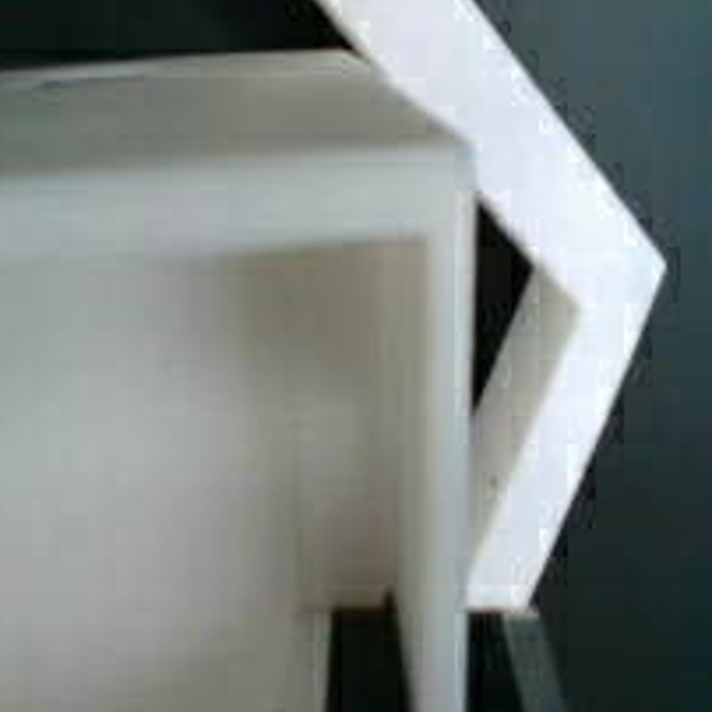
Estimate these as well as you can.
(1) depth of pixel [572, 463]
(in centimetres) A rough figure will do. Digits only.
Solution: 17
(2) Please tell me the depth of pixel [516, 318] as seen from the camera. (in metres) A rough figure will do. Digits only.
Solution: 0.19
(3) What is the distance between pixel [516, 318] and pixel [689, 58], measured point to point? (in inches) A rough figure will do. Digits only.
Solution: 3
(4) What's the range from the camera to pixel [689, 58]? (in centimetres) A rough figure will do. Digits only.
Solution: 18
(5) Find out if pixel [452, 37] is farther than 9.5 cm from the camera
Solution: yes
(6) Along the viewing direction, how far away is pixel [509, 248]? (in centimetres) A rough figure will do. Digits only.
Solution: 18
